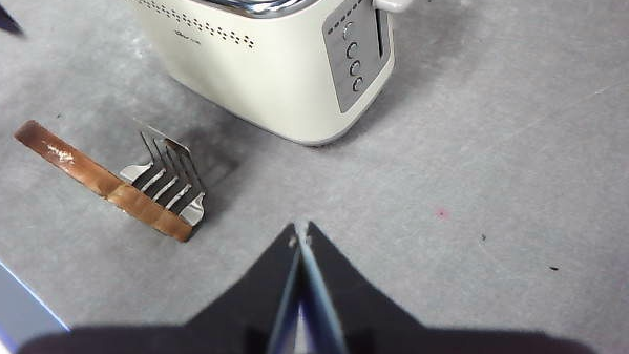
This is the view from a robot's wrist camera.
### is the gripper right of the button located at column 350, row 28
No

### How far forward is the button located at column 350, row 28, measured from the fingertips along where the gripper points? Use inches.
Roughly 10.6 in

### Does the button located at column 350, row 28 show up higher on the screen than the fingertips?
Yes

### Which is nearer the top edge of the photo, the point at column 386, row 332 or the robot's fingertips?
The robot's fingertips

